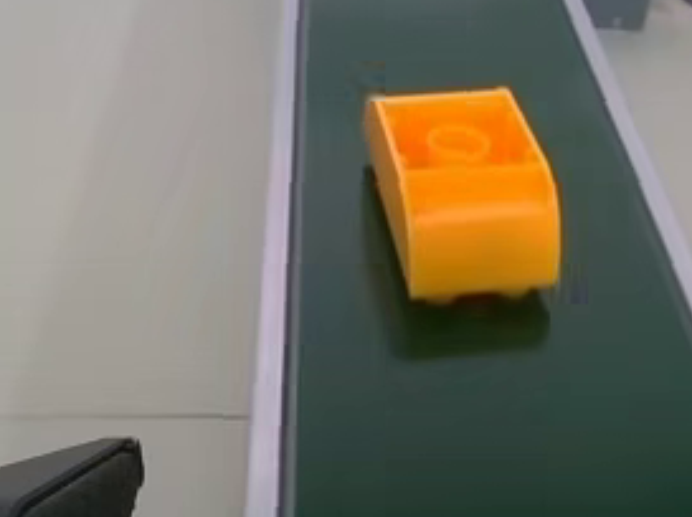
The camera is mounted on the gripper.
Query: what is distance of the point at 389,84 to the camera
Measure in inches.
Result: Roughly 10.7 inches.
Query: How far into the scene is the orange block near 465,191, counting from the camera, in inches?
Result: Roughly 7.6 inches.
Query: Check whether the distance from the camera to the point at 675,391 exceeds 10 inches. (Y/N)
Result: N.
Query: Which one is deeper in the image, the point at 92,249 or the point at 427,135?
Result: The point at 92,249.
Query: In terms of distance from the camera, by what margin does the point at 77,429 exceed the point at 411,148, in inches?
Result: Roughly 2.8 inches.
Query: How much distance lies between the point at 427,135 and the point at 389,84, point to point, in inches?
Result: Roughly 2.6 inches.
